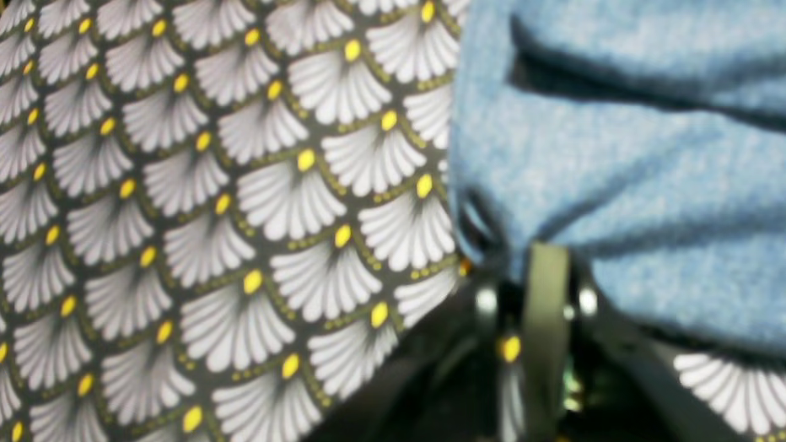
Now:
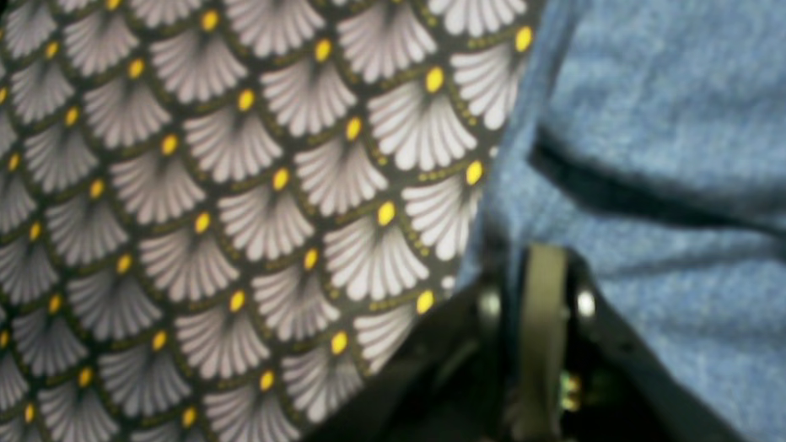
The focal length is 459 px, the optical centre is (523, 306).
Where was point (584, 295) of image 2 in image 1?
moved
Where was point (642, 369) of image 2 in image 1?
on the gripper
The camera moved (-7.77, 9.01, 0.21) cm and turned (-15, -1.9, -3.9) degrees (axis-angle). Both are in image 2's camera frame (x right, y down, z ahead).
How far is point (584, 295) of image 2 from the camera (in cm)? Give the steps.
In image 1: it moved, so can't triangulate
Estimated depth ≈ 9.9 cm
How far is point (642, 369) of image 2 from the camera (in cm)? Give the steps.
In image 1: it moves with the camera, so can't triangulate
Estimated depth ≈ 7.9 cm
